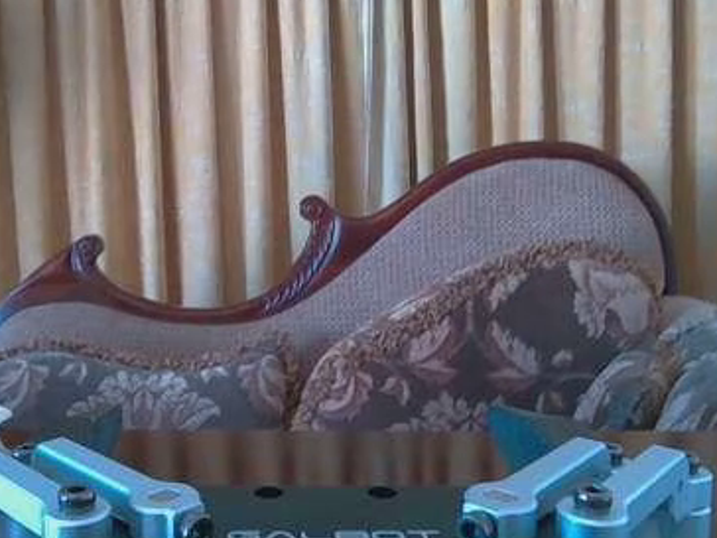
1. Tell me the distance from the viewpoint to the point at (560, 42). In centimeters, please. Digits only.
234.9
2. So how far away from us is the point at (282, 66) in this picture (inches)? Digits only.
91.1
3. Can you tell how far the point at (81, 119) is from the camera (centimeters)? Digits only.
233.6
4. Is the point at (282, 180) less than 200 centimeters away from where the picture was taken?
No.
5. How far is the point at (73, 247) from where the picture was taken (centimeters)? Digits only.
184.2
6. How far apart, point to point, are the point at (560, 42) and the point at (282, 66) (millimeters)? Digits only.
830
